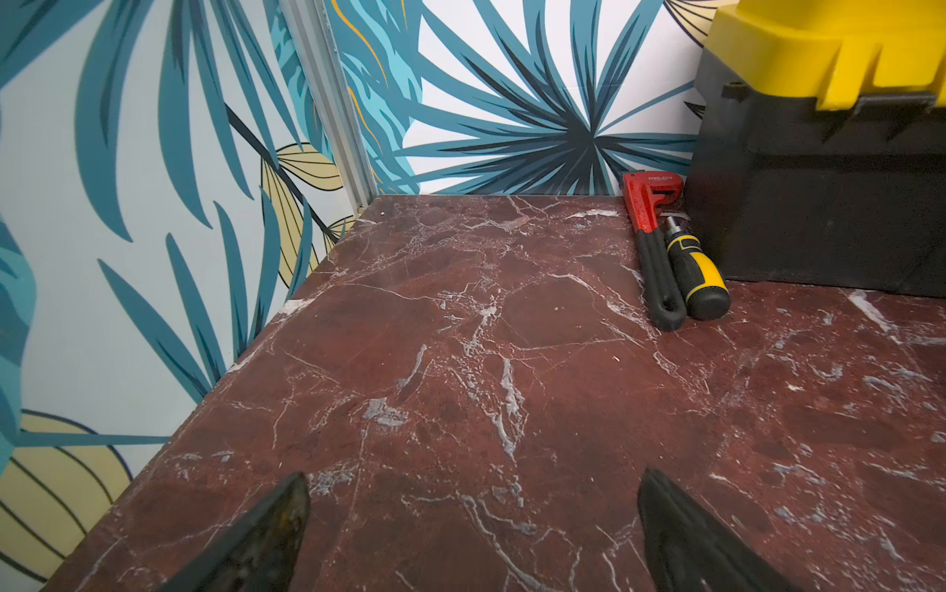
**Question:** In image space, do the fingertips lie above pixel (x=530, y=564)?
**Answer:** yes

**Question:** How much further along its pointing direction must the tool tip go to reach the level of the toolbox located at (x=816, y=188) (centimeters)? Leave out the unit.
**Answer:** 15.4

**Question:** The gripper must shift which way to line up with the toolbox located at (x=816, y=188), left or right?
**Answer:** right

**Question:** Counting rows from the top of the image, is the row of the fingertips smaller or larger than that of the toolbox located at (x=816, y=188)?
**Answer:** larger

